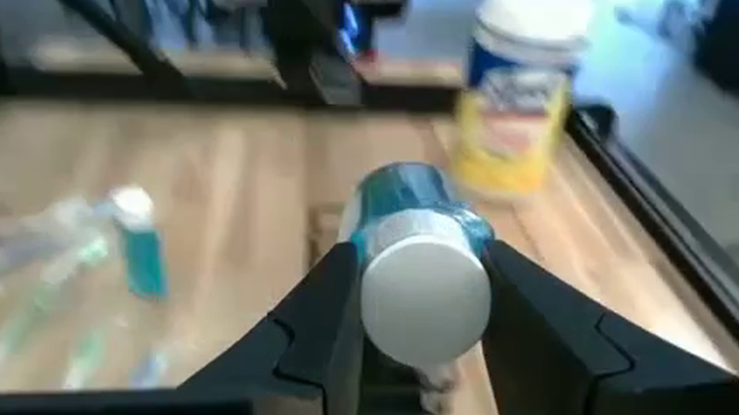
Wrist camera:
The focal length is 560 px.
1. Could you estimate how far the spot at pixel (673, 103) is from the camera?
Approximately 284.9 cm.
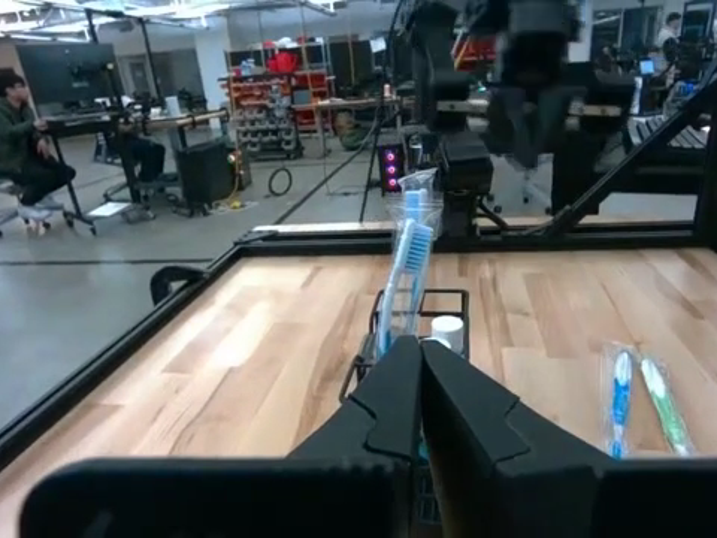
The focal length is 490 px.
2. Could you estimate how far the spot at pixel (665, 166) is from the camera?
Approximately 80.3 cm.
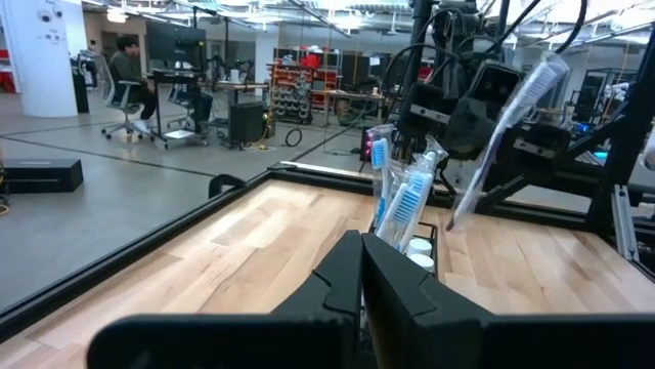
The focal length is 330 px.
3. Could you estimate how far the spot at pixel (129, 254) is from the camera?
Approximately 46.9 cm.
